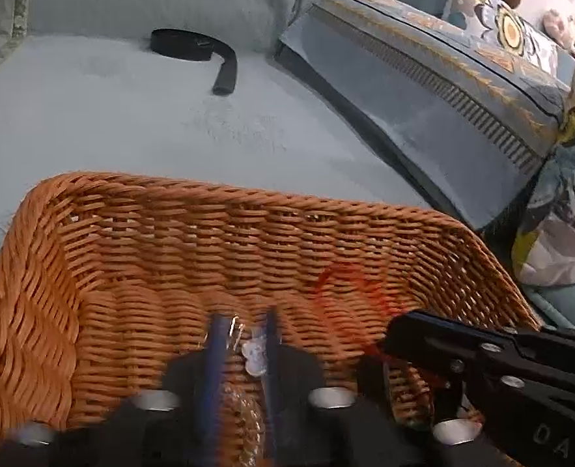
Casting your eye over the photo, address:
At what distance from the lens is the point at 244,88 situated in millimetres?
629

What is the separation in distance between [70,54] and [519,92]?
73.5 centimetres

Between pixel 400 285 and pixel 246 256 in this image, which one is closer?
pixel 246 256

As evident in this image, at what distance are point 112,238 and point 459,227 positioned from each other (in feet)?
0.770

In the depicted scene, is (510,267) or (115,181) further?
(510,267)

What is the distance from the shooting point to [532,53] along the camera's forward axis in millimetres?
1117

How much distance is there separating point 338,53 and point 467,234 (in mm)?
607

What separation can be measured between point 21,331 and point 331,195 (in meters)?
0.329

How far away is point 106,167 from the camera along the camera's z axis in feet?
1.074

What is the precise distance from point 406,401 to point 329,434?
0.471 ft

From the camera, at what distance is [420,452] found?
66mm

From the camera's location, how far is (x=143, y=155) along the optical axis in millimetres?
361

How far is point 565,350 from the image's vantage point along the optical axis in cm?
13.2

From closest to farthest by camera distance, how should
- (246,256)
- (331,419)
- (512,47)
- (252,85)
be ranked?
(331,419) → (246,256) → (252,85) → (512,47)

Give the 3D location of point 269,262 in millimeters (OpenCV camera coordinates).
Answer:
(-11, 17, 244)

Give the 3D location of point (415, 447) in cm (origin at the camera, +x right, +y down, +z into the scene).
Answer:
(2.6, 4.1, 6.7)

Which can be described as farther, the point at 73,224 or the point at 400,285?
the point at 400,285

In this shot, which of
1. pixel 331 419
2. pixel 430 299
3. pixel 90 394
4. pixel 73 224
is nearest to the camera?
pixel 331 419

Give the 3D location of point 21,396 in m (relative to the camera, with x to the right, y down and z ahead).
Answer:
(-0.095, 0.061, 0.114)

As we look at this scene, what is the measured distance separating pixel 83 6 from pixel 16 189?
68.4 centimetres

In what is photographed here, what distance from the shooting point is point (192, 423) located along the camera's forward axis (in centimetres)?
7.4

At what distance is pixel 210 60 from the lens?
29.06 inches

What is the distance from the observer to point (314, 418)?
7.5 centimetres
